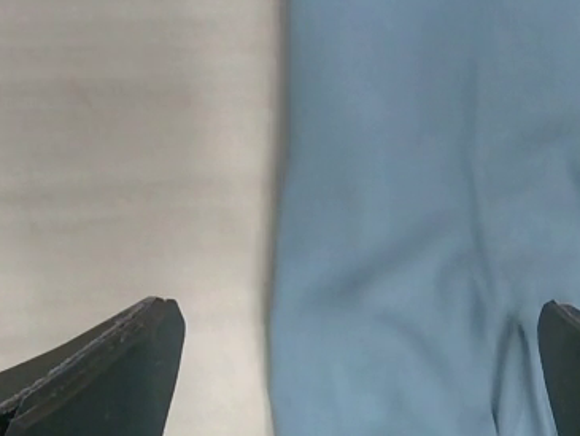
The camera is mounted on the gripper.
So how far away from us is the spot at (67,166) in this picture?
29.6 centimetres
